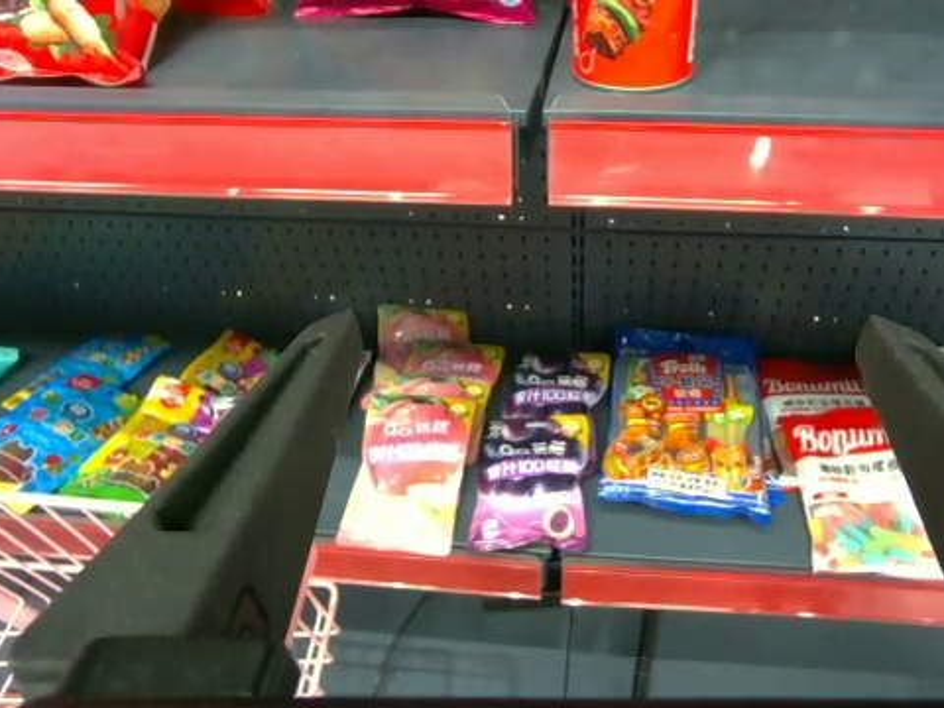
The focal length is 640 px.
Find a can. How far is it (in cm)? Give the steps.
Location: (634, 32)
Edge pixels: (573, 45), (693, 45)
Span in the image = 693 - 573 = 120 px
Actual span ≈ 6.2 cm
Depth = focal length * actual span / span in the image = 640 * 6.2 / 120 = 33.1 cm
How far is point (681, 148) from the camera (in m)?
0.30
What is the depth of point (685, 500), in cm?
59.2
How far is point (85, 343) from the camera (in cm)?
78.4
